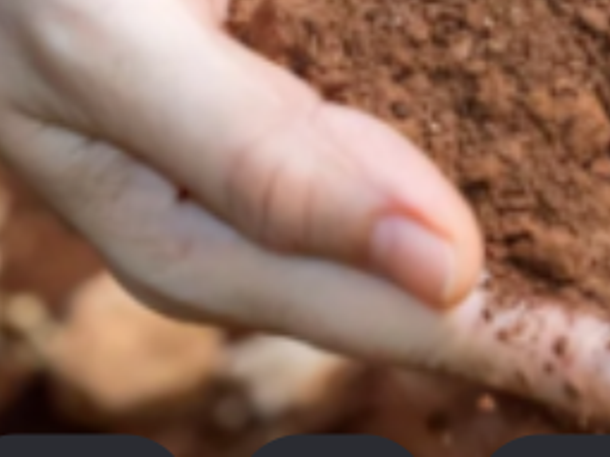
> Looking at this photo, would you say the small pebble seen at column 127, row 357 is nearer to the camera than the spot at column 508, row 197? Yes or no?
No
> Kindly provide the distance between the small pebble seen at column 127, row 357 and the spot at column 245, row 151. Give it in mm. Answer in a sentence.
The actual distance between the small pebble seen at column 127, row 357 and the spot at column 245, row 151 is close to 155 millimeters.
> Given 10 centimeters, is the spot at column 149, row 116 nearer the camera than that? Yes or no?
No
